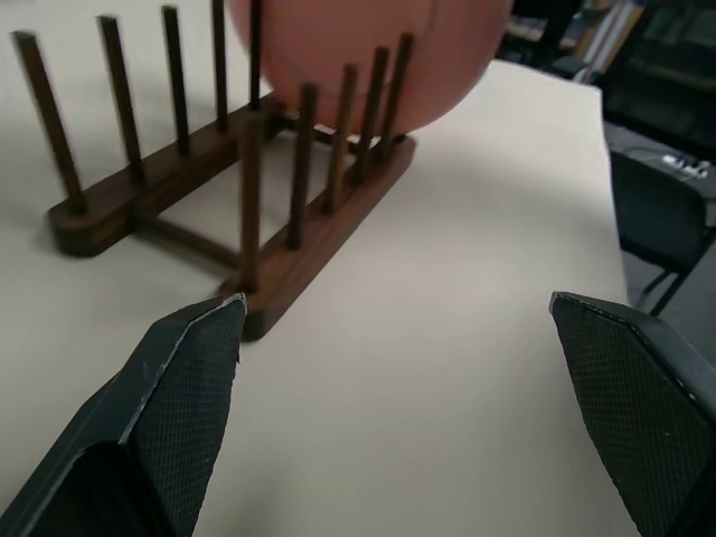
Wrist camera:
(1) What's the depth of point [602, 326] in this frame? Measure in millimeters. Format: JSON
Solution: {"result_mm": 81}
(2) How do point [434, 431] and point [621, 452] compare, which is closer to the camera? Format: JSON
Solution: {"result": "point [621, 452]"}
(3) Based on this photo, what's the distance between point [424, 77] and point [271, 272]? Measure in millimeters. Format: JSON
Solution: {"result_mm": 151}
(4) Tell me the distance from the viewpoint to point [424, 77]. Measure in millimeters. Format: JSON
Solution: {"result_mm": 258}
